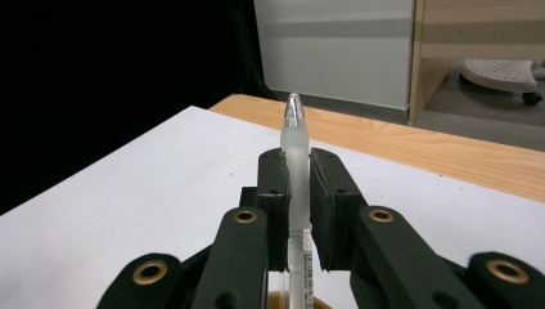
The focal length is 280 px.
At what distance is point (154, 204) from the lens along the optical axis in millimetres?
304

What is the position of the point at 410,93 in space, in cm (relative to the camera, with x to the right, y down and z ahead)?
(63.8, -27.9, 128.0)

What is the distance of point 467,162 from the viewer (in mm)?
283

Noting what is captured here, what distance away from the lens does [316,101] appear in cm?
159.5

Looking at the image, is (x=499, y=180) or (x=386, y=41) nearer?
(x=499, y=180)

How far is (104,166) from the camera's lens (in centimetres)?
39.4

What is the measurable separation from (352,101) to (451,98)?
1.685 feet

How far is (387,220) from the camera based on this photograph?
0.218 feet

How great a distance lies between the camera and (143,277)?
0.06 meters

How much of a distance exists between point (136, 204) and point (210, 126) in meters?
0.16

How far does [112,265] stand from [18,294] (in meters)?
0.08

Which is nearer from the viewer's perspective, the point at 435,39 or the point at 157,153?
the point at 157,153

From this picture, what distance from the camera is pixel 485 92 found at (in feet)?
4.70

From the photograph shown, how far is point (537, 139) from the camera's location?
1.09 metres

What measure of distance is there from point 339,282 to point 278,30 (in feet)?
5.01

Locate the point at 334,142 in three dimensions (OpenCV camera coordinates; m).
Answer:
(0.081, -0.015, 0.359)

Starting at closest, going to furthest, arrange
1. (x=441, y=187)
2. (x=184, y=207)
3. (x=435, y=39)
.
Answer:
(x=441, y=187), (x=184, y=207), (x=435, y=39)
